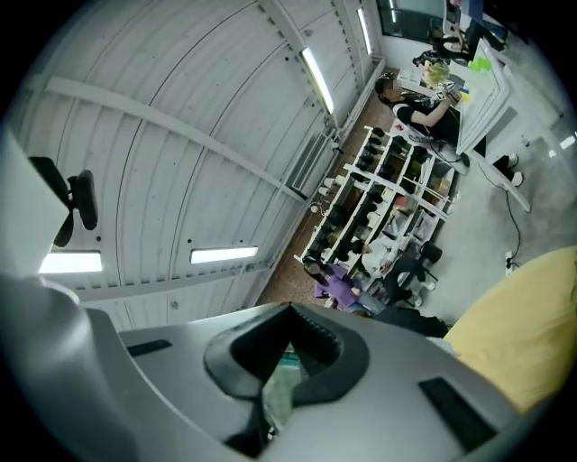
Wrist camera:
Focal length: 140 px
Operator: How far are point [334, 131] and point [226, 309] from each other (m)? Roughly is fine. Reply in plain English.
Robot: distance from point [334, 131] to point [226, 309] is roughly 5.41 m
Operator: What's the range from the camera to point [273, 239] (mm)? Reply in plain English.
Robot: Point [273, 239] appears at a camera distance of 3489 mm.
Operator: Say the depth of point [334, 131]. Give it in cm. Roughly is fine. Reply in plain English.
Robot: Measured from the camera, point [334, 131] is 258 cm away.
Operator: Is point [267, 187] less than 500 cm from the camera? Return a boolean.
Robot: True
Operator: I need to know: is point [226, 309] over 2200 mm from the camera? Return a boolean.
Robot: True
